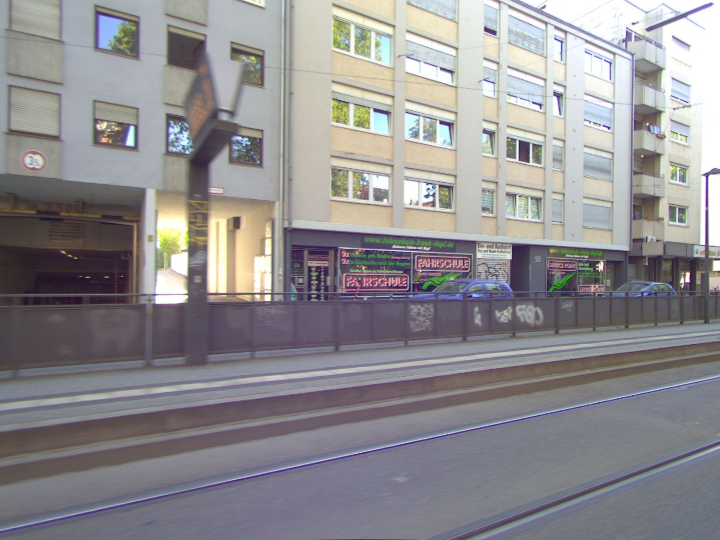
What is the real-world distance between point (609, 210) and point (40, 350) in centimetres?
2845

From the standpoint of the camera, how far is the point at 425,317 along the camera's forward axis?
841 cm

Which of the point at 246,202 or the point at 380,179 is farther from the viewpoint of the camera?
the point at 380,179

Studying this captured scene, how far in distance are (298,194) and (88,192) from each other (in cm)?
724

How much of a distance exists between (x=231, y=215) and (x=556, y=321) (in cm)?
1523

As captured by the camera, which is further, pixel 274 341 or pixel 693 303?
pixel 693 303

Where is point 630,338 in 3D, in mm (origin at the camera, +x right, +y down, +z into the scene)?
(5357, 1295, 8651)

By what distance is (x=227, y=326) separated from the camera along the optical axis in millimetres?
6608

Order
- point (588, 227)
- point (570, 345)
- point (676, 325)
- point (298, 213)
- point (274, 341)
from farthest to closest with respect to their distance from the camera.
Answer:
point (588, 227), point (298, 213), point (676, 325), point (570, 345), point (274, 341)

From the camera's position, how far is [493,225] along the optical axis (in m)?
21.6

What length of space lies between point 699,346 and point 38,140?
17.3 meters

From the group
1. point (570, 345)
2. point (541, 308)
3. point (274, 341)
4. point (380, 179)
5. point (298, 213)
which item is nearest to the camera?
point (274, 341)

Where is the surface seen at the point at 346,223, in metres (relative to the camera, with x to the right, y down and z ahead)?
(-0.54, -1.76, 17.41)

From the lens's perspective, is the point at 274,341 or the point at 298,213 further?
the point at 298,213

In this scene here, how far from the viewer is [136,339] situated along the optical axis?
6.00 m

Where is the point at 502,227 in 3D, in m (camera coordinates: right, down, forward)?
(7.08, -2.05, 21.89)

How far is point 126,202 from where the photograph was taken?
17.9m

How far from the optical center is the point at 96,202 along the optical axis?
17.5 metres

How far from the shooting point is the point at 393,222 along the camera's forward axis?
18.6 metres

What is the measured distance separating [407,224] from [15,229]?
19.1 metres

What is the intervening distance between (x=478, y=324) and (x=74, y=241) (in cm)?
2239

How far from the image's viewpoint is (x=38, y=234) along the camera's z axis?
22.5 m

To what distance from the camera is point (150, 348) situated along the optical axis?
6.05 m
